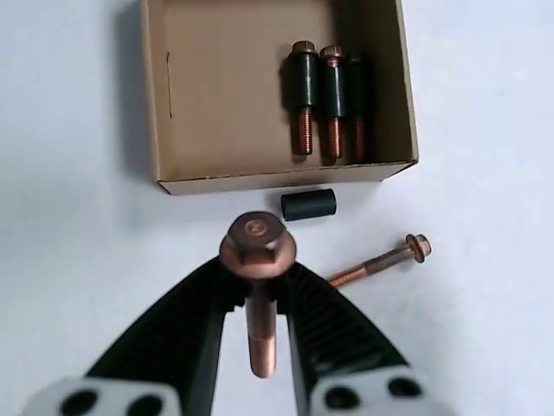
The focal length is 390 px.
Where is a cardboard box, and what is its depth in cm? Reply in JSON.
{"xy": [225, 86], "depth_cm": 29.4}
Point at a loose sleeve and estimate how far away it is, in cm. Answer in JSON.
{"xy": [309, 206], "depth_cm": 26.9}
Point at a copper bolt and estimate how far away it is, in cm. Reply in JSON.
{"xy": [260, 326], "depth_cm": 13.3}
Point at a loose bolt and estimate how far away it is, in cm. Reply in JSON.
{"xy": [381, 259], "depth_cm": 27.9}
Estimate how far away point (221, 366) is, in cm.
25.9
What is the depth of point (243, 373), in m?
0.260
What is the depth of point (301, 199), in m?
0.271
